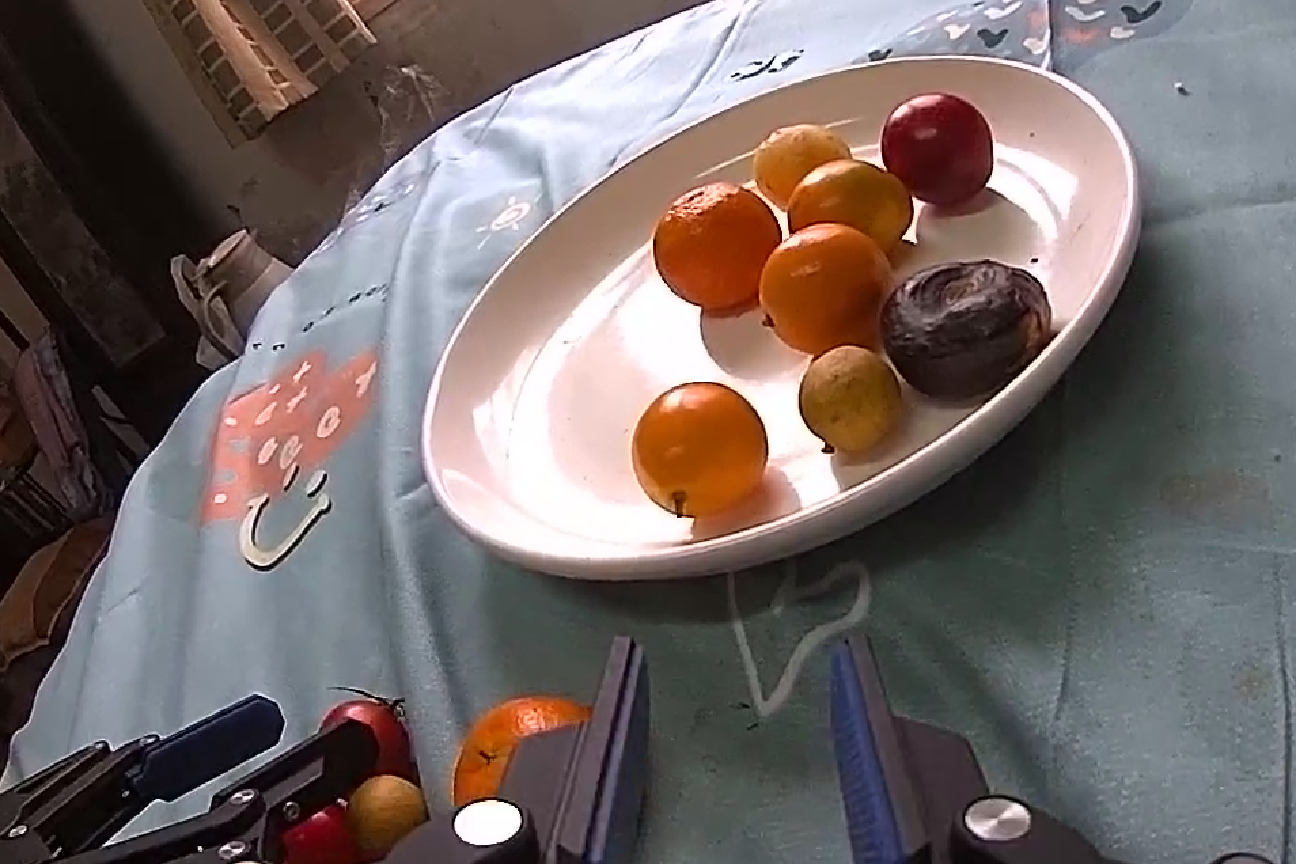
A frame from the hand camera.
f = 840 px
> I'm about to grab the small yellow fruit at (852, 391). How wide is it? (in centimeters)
About 2.6 centimeters.
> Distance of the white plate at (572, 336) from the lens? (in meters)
About 0.332 meters.
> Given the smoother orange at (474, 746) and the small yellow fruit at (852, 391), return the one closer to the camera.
The smoother orange.
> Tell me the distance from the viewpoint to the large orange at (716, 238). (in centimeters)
About 27.9 centimeters.
